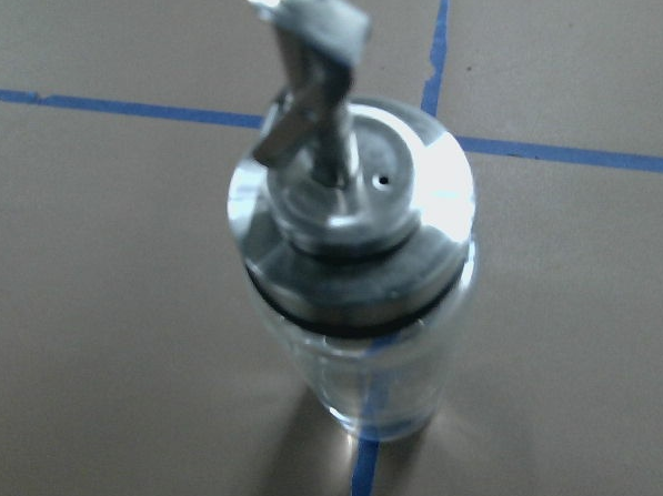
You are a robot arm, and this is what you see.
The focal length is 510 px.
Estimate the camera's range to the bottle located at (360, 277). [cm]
10.0cm

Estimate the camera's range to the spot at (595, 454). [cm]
22.9cm

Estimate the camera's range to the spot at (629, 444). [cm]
22.9cm

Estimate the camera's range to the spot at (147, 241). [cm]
30.0cm

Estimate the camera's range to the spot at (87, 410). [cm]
26.1cm

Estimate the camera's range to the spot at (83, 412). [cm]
26.0cm

